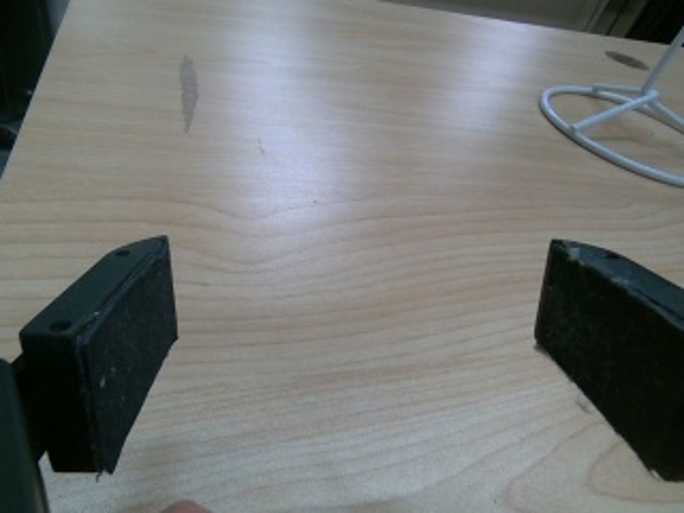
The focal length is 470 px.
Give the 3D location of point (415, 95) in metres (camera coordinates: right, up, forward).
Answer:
(0.049, 0.108, 0.315)

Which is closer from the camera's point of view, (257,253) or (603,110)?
(257,253)

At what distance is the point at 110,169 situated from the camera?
187 mm

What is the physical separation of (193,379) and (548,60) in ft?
1.480

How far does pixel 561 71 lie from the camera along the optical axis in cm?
43.0

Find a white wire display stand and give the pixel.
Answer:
(650,99)

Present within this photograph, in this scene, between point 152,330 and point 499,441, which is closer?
point 152,330

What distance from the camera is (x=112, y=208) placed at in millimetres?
171

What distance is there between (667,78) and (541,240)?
0.404m

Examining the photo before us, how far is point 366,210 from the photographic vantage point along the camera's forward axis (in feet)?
0.685

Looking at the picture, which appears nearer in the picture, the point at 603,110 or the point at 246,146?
the point at 246,146

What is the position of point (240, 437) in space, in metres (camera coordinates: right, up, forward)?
(-0.027, -0.048, 0.122)

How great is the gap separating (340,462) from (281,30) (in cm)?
32.2

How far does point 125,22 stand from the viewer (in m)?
0.298

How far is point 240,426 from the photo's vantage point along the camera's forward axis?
125 millimetres

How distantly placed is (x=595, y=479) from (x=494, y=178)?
160 mm

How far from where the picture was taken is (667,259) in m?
0.239

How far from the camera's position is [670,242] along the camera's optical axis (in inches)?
9.89
